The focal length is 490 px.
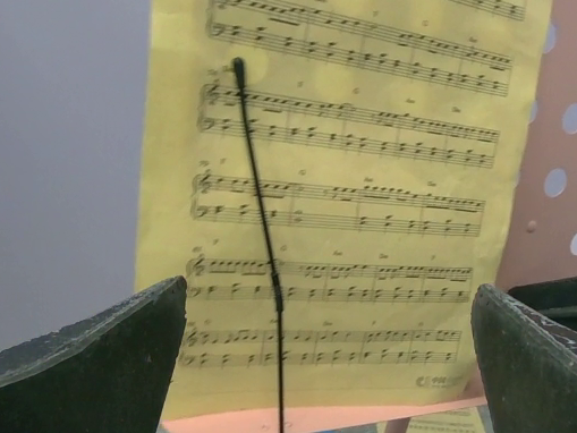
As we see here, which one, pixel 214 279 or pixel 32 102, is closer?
pixel 214 279

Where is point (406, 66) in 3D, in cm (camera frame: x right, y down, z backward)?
(6.2, -7.8, -25.0)

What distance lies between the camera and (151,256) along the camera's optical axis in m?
0.240

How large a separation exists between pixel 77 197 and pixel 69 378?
677 mm

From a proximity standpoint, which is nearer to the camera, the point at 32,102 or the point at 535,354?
the point at 535,354

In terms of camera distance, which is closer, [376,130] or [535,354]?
[535,354]

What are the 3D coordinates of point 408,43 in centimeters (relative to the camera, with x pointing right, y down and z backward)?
(6.2, -8.8, -24.7)

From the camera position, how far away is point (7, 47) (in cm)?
62.1

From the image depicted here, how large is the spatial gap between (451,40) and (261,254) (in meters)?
0.151

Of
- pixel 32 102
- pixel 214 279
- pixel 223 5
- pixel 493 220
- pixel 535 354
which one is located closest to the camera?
pixel 535 354

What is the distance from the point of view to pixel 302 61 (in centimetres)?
23.6

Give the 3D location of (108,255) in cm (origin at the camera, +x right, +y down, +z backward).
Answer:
(-26.6, 5.9, -76.6)

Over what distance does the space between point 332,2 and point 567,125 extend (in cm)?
17.5

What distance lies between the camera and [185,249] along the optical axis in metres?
0.243

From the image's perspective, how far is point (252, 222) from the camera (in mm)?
247

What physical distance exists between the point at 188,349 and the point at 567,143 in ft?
0.865

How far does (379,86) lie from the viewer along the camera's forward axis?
250 mm

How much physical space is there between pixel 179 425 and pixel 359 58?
213mm

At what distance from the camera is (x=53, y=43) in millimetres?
629

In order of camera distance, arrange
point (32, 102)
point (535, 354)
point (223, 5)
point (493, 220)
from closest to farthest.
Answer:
1. point (535, 354)
2. point (223, 5)
3. point (493, 220)
4. point (32, 102)

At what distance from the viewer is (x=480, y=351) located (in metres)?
0.132

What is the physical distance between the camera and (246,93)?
0.767ft

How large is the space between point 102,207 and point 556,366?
72.2cm
